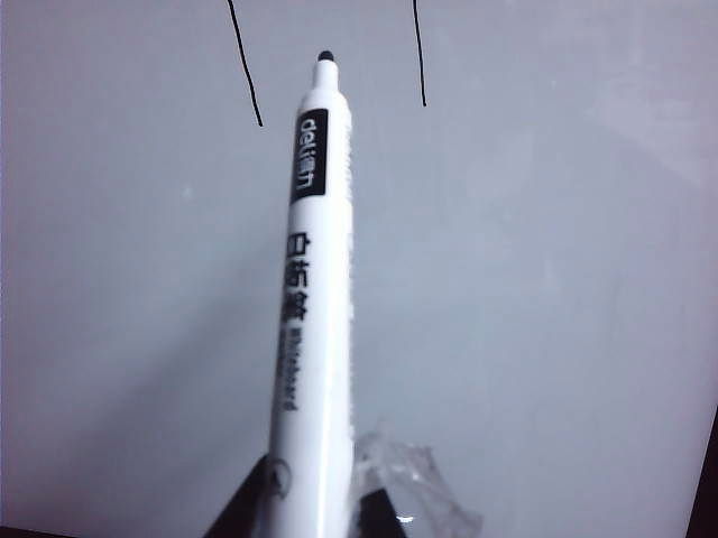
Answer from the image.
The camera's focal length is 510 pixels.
A string stretched from the surface at x=536, y=211 to the marker pen at x=315, y=291 would measure 267 mm.
Comparing the surface at x=8, y=84 and the marker pen at x=315, y=291, the smaller distance from the camera belongs to the marker pen at x=315, y=291.
Of the surface at x=201, y=479 and the surface at x=600, y=454, the camera is farther from the surface at x=201, y=479.
Of the two, the surface at x=536, y=211 and the surface at x=22, y=452, the one nearest the camera is the surface at x=536, y=211.
Measured from the camera, the farther of the surface at x=215, y=381 and the surface at x=65, y=433 is the surface at x=65, y=433.
